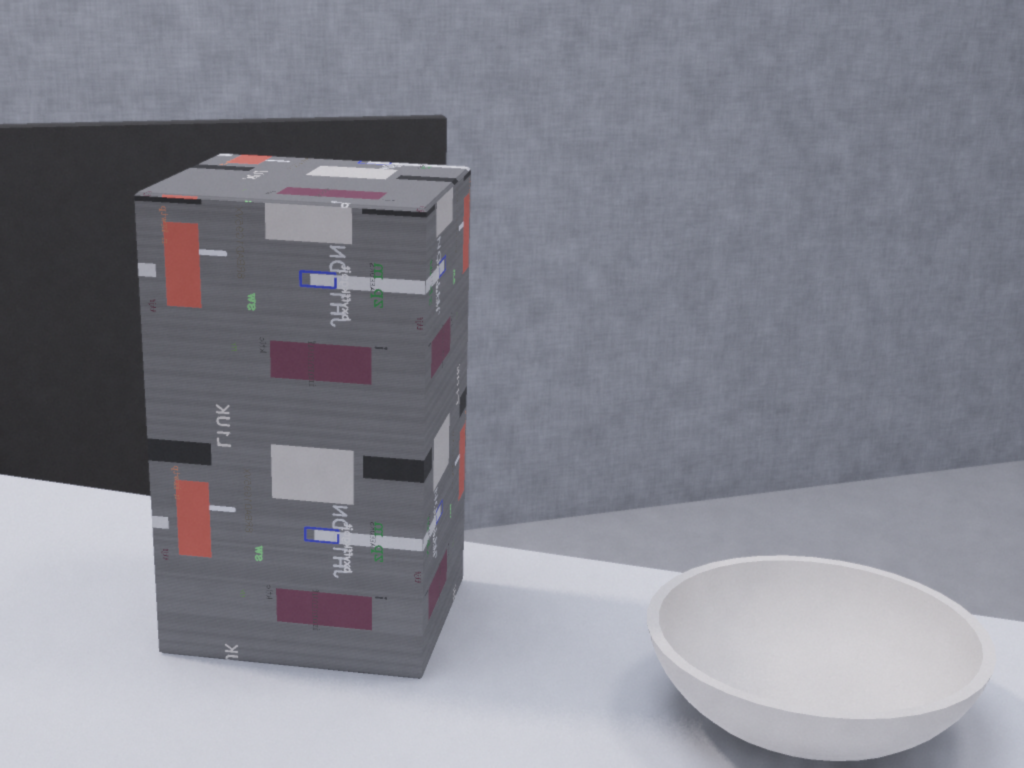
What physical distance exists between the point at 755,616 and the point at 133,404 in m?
0.459

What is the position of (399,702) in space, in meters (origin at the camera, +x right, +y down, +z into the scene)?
(-0.028, 0.080, 0.364)

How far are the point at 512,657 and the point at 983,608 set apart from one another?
2686 mm

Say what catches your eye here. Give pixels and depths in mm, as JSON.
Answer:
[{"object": "box", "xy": [306, 407], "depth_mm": 356}]

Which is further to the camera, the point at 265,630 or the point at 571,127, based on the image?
the point at 571,127

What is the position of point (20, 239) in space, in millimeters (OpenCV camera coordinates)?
(-244, -72, 716)

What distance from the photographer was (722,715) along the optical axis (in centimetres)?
33.2

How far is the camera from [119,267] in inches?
29.01

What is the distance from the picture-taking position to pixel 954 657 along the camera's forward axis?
0.361 metres

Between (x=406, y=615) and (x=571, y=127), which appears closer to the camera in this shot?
(x=406, y=615)

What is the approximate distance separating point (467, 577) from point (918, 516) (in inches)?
119.69

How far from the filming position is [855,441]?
11.390ft

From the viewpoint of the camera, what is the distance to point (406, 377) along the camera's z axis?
1.147ft

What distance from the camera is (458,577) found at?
423 mm

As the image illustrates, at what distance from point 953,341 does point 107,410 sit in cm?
301.4

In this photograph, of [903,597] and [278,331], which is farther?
[903,597]

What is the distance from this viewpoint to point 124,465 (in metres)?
0.769

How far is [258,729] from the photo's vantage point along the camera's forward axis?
13.80 inches
